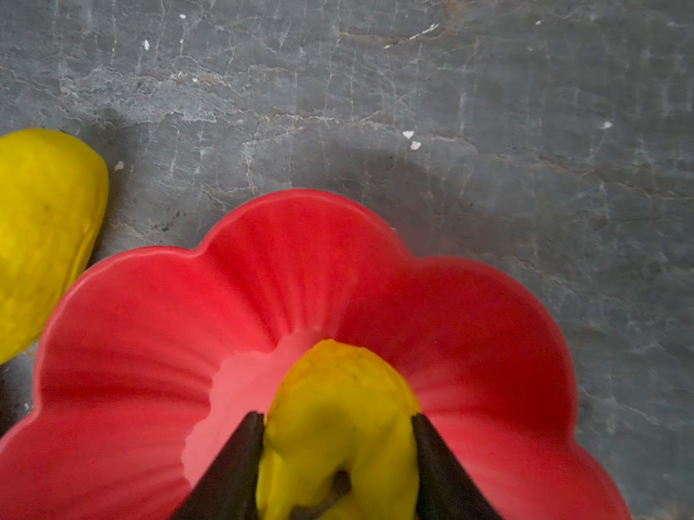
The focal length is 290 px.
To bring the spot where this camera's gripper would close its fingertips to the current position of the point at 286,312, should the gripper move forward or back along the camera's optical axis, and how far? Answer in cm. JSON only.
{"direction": "forward", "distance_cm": 5.5}

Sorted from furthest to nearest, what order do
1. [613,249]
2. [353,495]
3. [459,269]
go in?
1. [613,249]
2. [459,269]
3. [353,495]

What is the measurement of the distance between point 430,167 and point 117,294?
165mm

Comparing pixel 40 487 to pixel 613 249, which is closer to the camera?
pixel 40 487

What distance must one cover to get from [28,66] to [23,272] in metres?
0.125

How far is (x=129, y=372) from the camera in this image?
13.6 centimetres

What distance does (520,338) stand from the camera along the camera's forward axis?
4.70 inches

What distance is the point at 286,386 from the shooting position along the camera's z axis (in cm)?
8.9

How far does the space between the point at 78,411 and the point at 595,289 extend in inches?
10.23

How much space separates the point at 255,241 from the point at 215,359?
2.81 inches

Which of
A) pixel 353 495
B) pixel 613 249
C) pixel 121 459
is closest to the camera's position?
pixel 353 495

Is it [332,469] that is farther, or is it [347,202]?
[347,202]

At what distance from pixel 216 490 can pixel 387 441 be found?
40mm

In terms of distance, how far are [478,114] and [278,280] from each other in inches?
5.52

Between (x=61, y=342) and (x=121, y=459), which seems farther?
(x=121, y=459)

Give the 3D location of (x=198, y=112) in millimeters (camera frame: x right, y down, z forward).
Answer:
(-86, -80, 167)

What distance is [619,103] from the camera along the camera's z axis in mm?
166

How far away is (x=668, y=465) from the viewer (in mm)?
161

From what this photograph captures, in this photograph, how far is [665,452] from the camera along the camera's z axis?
0.527 ft

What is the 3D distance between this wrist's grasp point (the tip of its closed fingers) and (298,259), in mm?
67

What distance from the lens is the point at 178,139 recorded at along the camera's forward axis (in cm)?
16.7

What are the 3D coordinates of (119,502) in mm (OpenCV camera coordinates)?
(-111, 111, 141)

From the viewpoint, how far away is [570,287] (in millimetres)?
164

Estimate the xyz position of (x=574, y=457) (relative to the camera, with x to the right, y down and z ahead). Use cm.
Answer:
(8.6, 7.0, 11.3)

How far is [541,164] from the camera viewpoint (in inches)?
6.50

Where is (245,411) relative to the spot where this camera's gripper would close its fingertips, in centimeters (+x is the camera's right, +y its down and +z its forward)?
(-5.2, 2.7, 6.1)

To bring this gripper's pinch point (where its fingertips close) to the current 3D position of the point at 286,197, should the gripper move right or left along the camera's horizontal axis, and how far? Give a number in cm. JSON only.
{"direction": "left", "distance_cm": 2.2}
